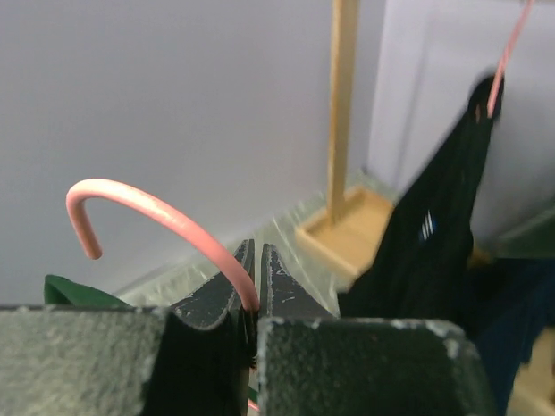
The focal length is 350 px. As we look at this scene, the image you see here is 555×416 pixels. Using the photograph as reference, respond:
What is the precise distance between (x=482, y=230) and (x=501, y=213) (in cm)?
7.7

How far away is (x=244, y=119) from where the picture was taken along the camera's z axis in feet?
2.421

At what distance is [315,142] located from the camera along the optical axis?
898 mm

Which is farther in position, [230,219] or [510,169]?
[230,219]

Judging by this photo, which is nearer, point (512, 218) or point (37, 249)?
point (37, 249)

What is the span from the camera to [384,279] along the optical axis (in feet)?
2.145

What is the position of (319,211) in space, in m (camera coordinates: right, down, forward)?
(0.113, 0.008, 0.948)

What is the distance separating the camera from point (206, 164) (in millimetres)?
744

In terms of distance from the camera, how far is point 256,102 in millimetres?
735

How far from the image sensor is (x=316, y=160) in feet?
3.065

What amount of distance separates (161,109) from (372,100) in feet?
1.864

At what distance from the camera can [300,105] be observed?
2.648ft

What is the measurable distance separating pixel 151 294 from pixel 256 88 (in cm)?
50.5

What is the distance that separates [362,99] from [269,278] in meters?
0.894

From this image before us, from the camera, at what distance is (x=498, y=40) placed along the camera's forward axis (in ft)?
2.087

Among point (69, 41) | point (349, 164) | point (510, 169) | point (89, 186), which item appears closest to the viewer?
point (89, 186)

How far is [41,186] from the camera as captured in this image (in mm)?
571

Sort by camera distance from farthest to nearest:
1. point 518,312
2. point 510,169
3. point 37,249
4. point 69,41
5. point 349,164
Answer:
point 349,164 > point 510,169 > point 37,249 > point 69,41 > point 518,312

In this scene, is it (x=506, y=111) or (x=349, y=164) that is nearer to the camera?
(x=506, y=111)

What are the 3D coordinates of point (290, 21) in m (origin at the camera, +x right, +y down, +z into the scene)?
(0.024, -0.364, 0.679)

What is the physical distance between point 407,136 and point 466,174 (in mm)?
570

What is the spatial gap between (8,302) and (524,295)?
0.804m

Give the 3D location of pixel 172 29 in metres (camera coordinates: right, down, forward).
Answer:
(-0.171, -0.290, 0.564)
